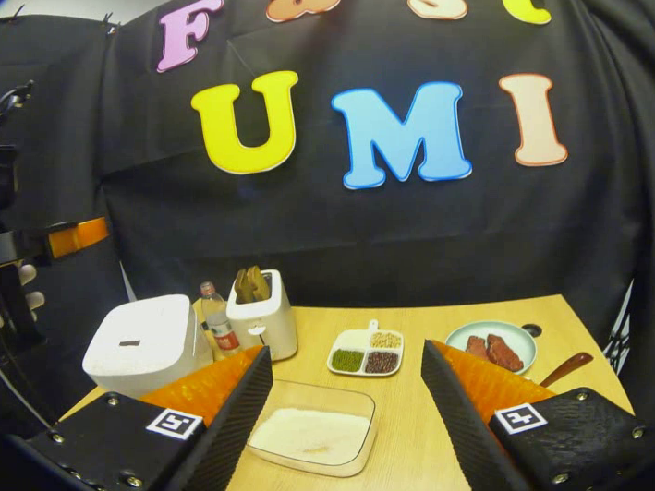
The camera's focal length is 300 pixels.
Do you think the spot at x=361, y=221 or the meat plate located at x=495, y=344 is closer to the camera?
The meat plate located at x=495, y=344.
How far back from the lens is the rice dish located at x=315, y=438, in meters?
0.397 m.
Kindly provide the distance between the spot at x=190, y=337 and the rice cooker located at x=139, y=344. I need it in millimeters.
109 mm.
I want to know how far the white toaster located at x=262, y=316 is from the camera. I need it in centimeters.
54.5 cm.
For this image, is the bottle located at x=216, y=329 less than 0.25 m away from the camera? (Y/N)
N.
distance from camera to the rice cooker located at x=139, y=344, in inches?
18.1 in.
